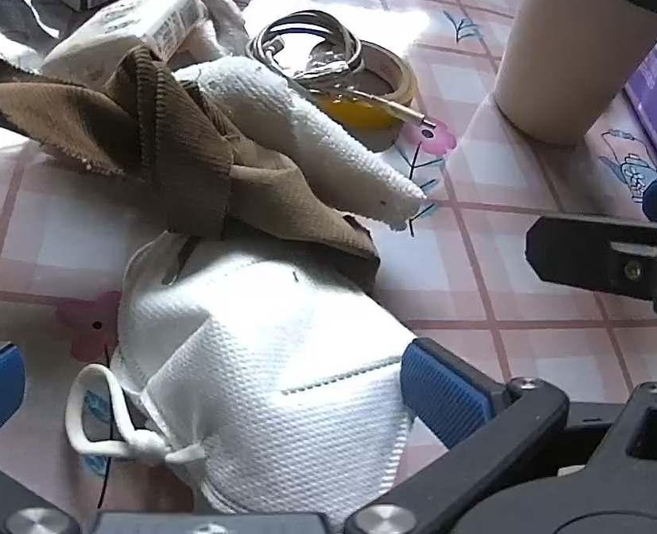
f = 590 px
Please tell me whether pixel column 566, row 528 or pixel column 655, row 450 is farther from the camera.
Pixel column 655, row 450
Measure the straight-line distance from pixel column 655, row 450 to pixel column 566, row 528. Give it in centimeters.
3.8cm
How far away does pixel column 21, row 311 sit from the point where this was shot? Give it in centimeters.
18.7cm
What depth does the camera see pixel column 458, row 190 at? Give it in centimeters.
28.7cm
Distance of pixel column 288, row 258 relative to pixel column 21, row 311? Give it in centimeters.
9.6cm
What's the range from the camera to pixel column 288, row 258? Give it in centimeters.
18.9cm
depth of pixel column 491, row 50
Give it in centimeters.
37.7cm
